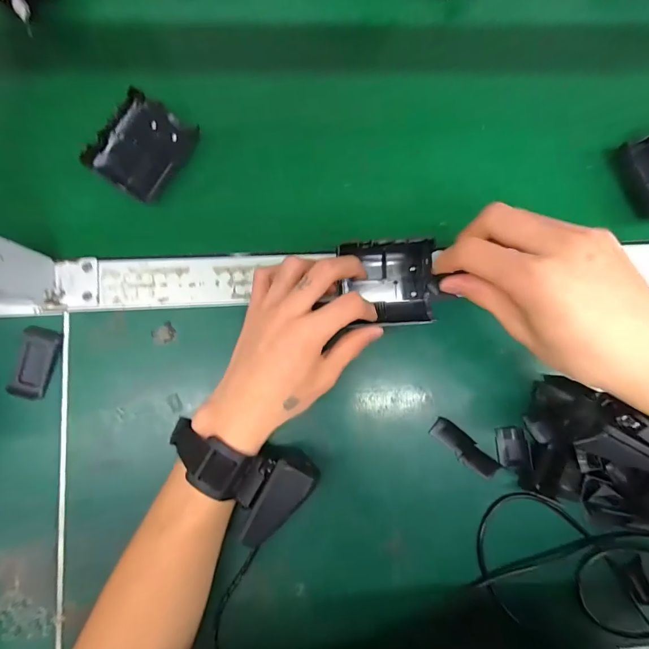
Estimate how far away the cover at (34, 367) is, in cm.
29.9
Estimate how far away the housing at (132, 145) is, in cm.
31.5
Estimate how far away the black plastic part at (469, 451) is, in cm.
30.8
